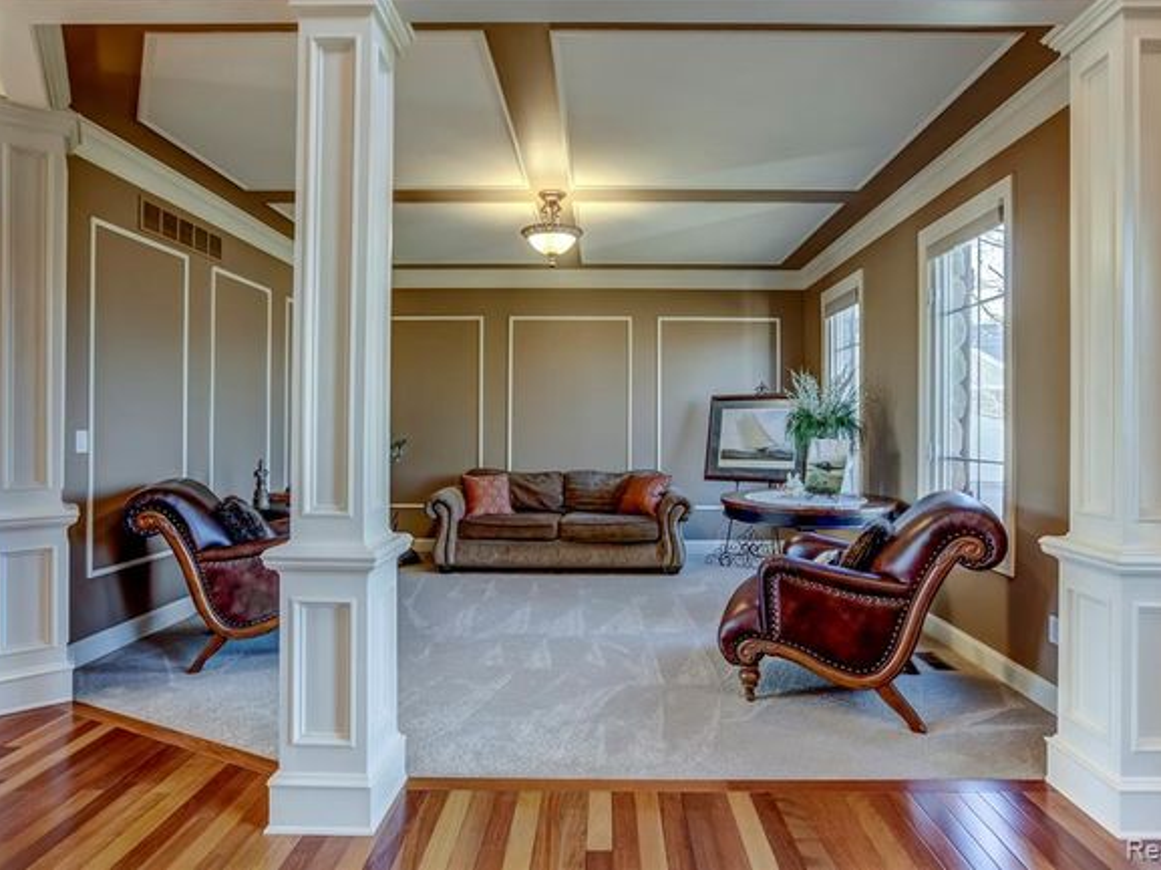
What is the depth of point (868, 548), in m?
3.156
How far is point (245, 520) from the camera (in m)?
3.805
